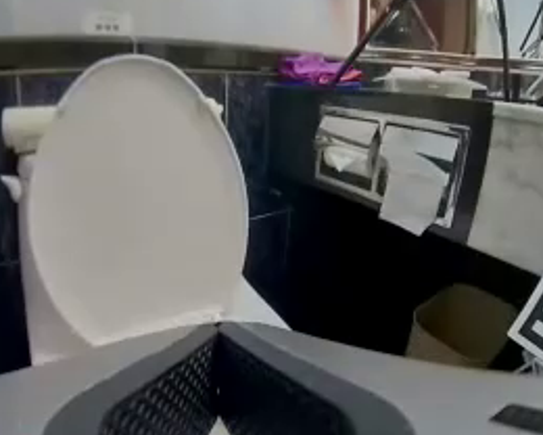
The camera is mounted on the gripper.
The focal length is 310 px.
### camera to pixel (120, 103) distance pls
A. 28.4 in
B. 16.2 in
B. 16.2 in

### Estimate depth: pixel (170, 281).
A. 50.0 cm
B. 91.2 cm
A. 50.0 cm

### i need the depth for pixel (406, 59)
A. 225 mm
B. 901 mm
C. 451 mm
B. 901 mm

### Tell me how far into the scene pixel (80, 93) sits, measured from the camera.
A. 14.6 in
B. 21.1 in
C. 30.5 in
A. 14.6 in

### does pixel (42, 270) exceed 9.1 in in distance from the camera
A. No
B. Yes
B. Yes

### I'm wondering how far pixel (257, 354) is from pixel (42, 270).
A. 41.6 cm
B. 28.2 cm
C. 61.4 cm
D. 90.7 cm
A. 41.6 cm

